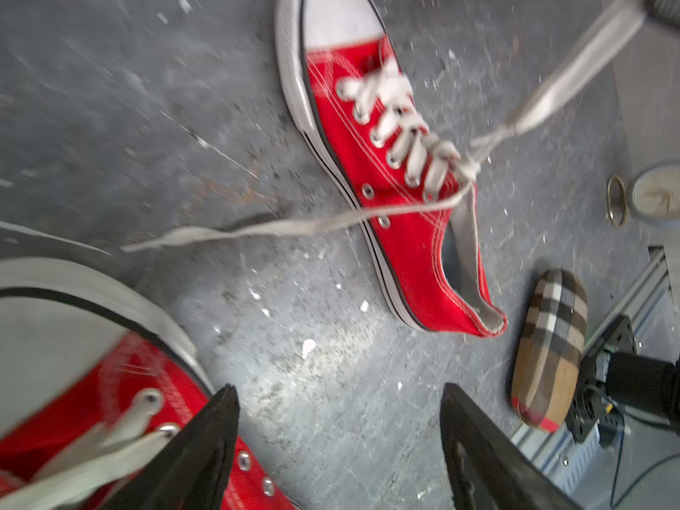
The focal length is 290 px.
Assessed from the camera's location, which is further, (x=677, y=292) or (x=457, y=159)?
(x=677, y=292)

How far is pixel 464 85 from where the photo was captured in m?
0.280

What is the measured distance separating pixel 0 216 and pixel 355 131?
178 mm

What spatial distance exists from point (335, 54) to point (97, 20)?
128mm

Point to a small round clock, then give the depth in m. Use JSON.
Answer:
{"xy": [673, 194], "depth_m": 0.383}

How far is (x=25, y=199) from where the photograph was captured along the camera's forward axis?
13.5cm

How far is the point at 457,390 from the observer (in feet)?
0.297

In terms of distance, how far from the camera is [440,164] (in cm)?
15.9

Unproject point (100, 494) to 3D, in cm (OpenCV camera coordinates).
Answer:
(-8.7, 8.1, 10.7)

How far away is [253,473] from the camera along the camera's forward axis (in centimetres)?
14.3

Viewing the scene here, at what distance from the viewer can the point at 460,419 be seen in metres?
0.081

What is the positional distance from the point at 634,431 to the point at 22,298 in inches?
27.58

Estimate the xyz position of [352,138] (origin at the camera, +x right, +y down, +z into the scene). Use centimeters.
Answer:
(0.7, -6.6, 16.9)

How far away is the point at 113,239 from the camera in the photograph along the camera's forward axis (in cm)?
15.1

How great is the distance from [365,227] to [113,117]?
16.4cm

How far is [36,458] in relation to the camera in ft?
0.337

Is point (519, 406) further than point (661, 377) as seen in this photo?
No

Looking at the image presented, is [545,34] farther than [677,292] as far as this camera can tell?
No
